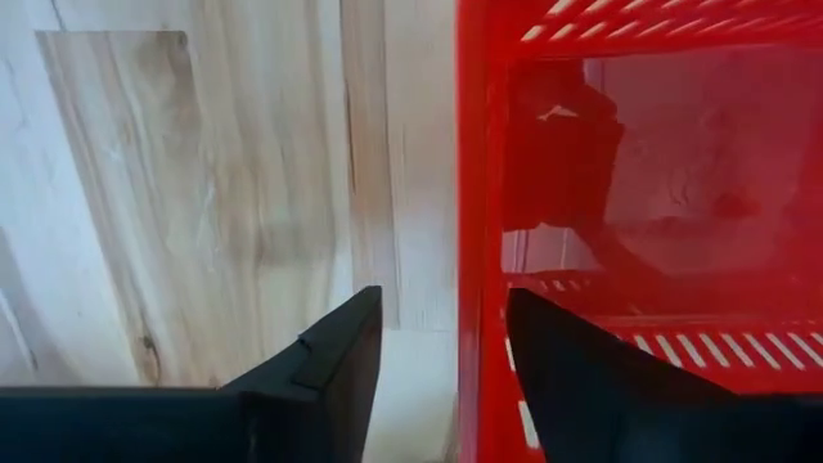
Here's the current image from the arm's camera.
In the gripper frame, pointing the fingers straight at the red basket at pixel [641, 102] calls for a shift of 56 mm to the right and 51 mm up.
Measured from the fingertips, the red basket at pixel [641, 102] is 82 mm away.
